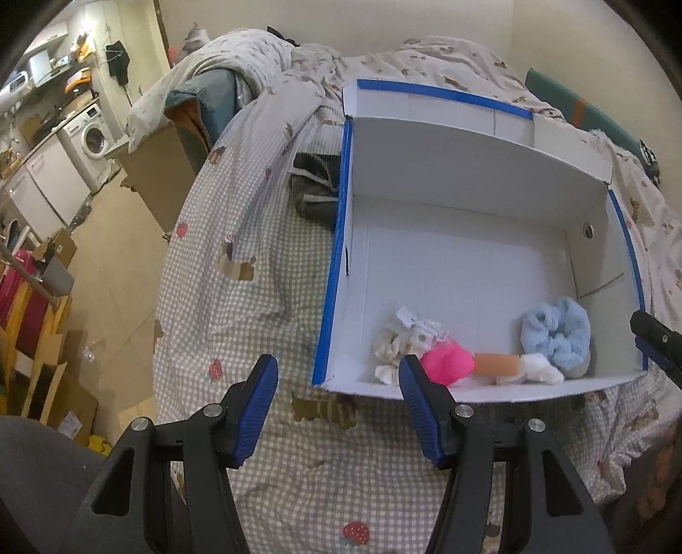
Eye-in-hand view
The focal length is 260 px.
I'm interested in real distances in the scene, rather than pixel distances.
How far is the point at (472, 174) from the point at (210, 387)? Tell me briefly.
Around 35.6cm.

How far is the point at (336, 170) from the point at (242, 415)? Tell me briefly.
Around 35.4cm.

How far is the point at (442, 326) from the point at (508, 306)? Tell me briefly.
Around 9.0cm.

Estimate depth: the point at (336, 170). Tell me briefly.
Around 35.5cm.

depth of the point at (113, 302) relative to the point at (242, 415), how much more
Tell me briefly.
82.4cm.

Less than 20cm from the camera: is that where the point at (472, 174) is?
no

